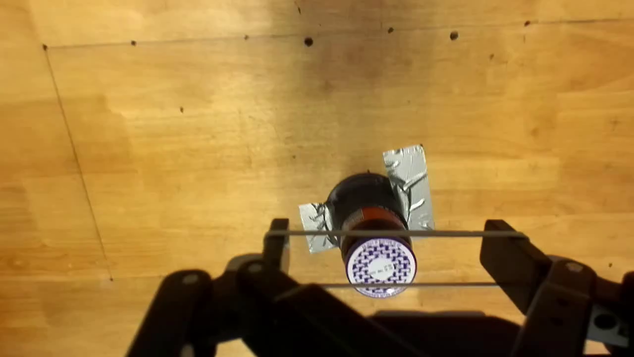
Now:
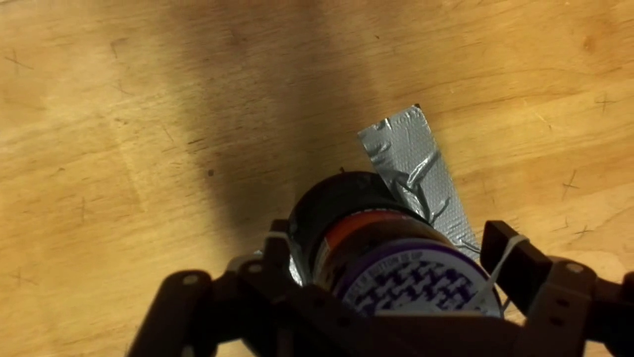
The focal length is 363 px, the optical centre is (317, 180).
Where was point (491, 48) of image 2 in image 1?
[474, 122]
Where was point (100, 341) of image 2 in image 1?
[214, 231]
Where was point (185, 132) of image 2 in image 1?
[285, 131]
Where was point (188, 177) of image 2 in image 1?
[281, 156]
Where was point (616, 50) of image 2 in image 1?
[550, 139]
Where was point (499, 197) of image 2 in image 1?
[455, 206]
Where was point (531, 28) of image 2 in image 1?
[502, 115]
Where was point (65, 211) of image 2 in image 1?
[210, 159]
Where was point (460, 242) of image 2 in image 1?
[425, 225]
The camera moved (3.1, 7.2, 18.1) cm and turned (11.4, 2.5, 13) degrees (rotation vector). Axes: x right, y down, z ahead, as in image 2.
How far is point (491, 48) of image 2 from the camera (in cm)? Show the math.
In image 1: (474, 122)
Lens distortion: small
With the camera's turn undone = (474, 122) rotated by (-11.4, -2.5, -13) degrees = (444, 164)
Shift in y = 164 - 48 = 116 px
Pixels from centre = 164 - 180 = -16 px
Depth = (focal length * move down - pixels from centre * move ahead) / shift = (363 * 7.2 - (-16) * 18.1) / 116 = (2613.6 - (-289.6)) / 116 = 2903.2 / 116 = 25.0 cm
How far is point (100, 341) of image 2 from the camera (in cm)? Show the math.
In image 1: (214, 231)
Lens distortion: small
With the camera's turn undone = (214, 231) rotated by (-11.4, -2.5, -13) degrees = (214, 334)
Shift in x = 214 - 100 = 114 px
Pixels from centre = 214 - 317 = -103 px
Depth = (focal length * move right - pixels from centre * move ahead) / shift = (363 * 3.1 - (-103) * 18.1) / 114 = (1125.3 - (-1864.3)) / 114 = 2989.6 / 114 = 26.2 cm
